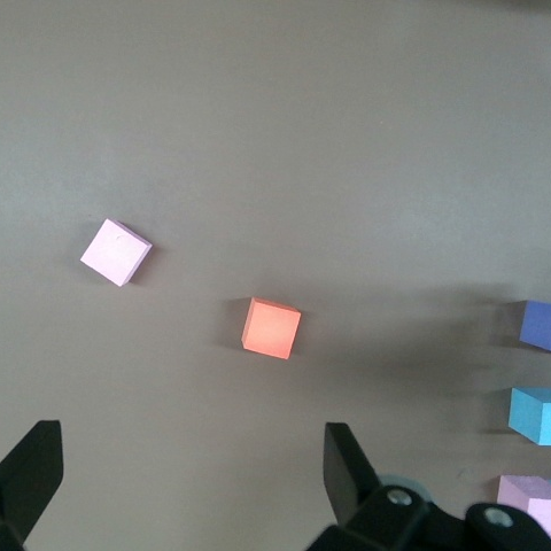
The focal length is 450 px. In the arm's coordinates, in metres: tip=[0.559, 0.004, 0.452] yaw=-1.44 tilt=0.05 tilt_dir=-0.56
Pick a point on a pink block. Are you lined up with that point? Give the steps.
Pink block: pixel (116, 251)
Where the gripper would land: (203, 308)
Gap right in the picture ≈ -0.106 m
Gap up in the picture ≈ 0.081 m
Picture right, in the arm's axes = (cos(yaw), sin(yaw)) = (cos(-1.44), sin(-1.44)) = (0.130, -0.991)
Picture up, in the arm's axes = (-sin(yaw), cos(yaw)) = (0.991, 0.130)
Move = gap right × picture right + gap up × picture up = -0.106 × (0.130, -0.991) + 0.081 × (0.991, 0.130) = (0.066, 0.116) m
New position = tip + move = (0.559, 0.004) + (0.066, 0.116) = (0.625, 0.120) m
Length of the move = √(0.066² + 0.116²) = 0.133 m
Lined up (within 0.02 m)? 0.133 ≥ 0.02, so no
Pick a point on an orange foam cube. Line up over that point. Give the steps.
Orange foam cube: pixel (271, 324)
Where the gripper would land: (203, 308)
Gap right in the picture ≈ 0.086 m
Gap up in the picture ≈ -0.015 m
Picture right, in the arm's axes = (cos(yaw), sin(yaw)) = (cos(-1.44), sin(-1.44)) = (0.130, -0.991)
Picture up, in the arm's axes = (-sin(yaw), cos(yaw)) = (0.991, 0.130)
Move = gap right × picture right + gap up × picture up = 0.086 × (0.130, -0.991) + (-0.015) × (0.991, 0.130) = (-0.004, -0.087) m
New position = tip + move = (0.559, 0.004) + (-0.004, -0.087) = (0.555, -0.083) m
Length of the move = √((-0.004)² + (-0.087)²) = 0.087 m
Lined up to begin with (within 0.02 m)? 0.087 ≥ 0.02, so no
